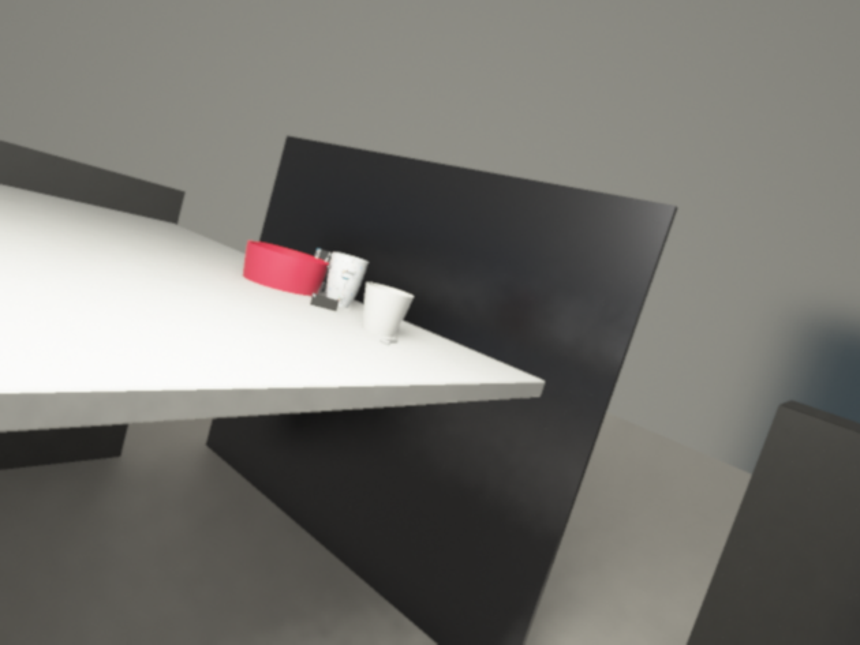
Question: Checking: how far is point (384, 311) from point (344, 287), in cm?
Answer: 21

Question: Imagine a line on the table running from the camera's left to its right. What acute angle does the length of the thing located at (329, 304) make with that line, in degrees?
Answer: 12

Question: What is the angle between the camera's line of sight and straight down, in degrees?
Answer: 83

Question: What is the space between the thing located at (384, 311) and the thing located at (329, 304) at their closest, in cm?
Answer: 9

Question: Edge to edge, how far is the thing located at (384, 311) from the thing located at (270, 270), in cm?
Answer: 19

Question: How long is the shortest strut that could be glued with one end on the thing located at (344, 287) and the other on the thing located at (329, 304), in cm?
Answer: 4

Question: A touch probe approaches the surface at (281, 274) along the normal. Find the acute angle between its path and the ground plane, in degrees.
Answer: 6

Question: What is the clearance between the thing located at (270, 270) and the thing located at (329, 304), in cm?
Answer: 6

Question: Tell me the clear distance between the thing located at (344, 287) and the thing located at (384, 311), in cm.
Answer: 13

